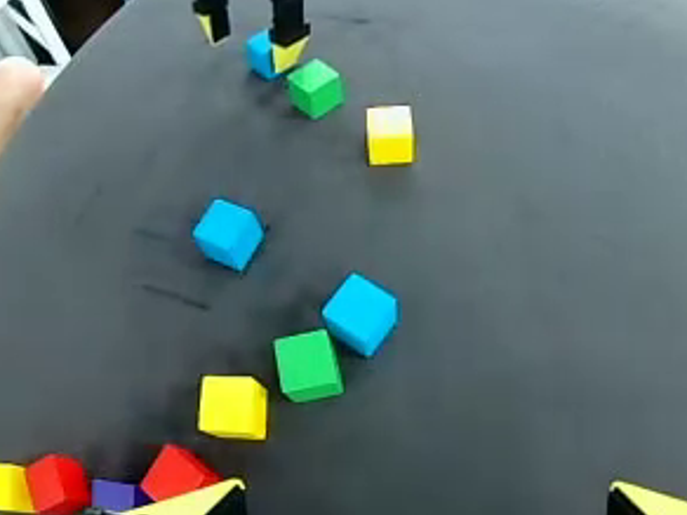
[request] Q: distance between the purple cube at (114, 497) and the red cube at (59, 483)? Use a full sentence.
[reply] The red cube at (59, 483) lies at a distance from the purple cube at (114, 497) of about 0.043 m.
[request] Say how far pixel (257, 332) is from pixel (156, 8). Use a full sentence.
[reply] Going straight from pixel (257, 332) to pixel (156, 8) covers 0.438 m.
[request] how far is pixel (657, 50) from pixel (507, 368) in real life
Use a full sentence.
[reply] Going straight from pixel (507, 368) to pixel (657, 50) covers 0.376 m.
